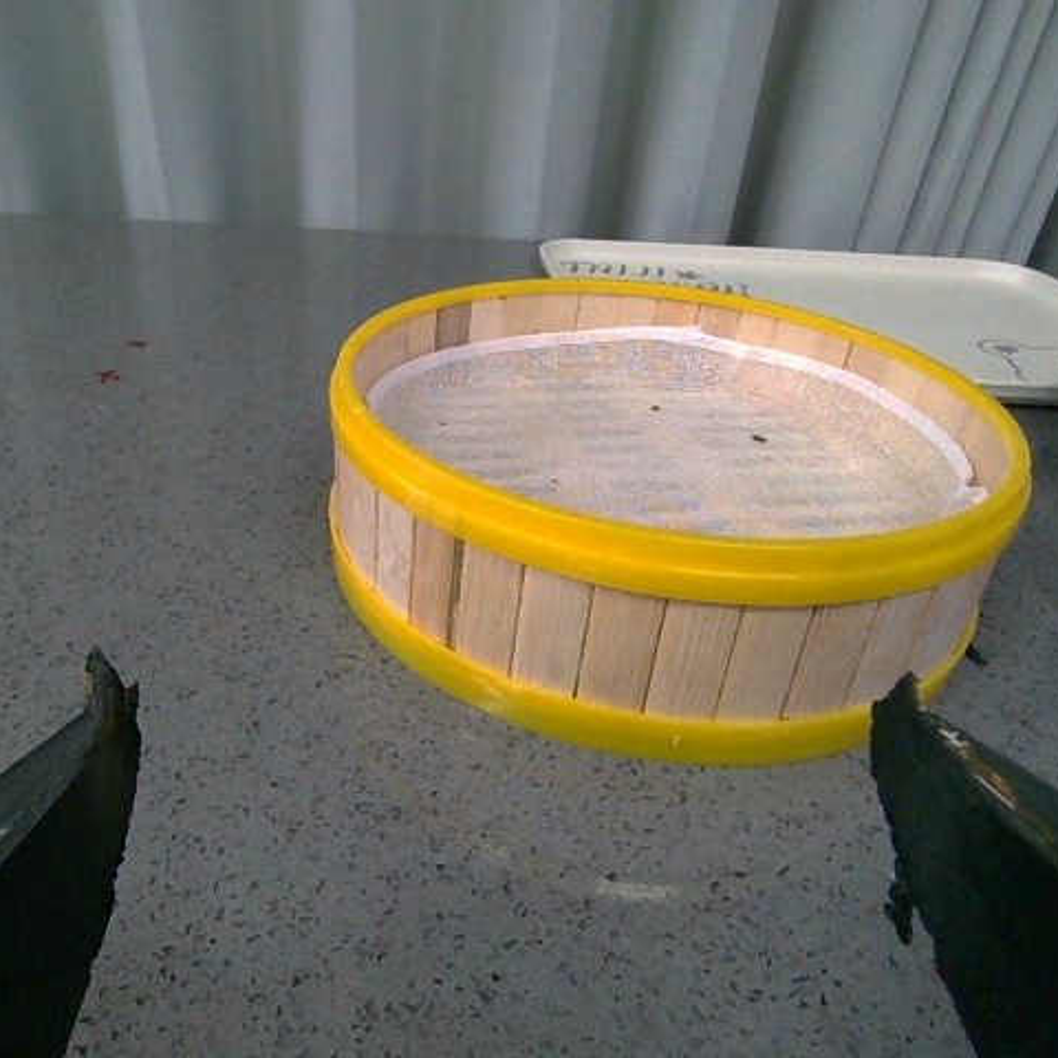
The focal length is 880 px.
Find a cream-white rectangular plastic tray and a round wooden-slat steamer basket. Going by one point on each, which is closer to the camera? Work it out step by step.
Cream-white rectangular plastic tray: at (1028, 336), depth ≈ 57.8 cm
Round wooden-slat steamer basket: at (607, 633), depth ≈ 21.6 cm
Depths: 21.6 < 57.8
Closer to the camera: round wooden-slat steamer basket
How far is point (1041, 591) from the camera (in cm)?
31.4
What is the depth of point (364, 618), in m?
0.27
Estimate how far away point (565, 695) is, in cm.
23.0
